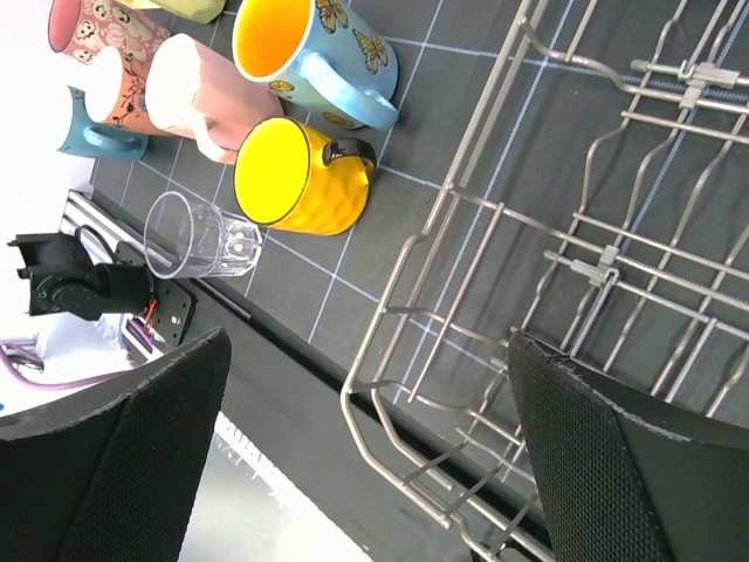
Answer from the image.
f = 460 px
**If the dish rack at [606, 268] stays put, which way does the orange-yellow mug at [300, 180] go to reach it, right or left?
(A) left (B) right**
(B)

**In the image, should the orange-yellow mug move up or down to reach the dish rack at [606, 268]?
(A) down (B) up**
(A)

